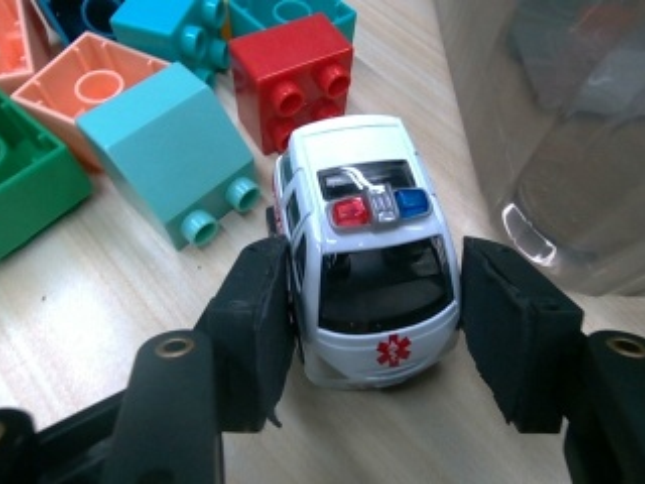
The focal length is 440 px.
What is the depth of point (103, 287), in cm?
11.9
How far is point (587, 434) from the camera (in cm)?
6.2
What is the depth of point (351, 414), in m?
0.109
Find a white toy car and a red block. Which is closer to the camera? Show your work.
White toy car: pixel (357, 214), depth ~ 7.8 cm
Red block: pixel (293, 59), depth ~ 12.3 cm
Comparison: 7.8 < 12.3
Closer to the camera: white toy car
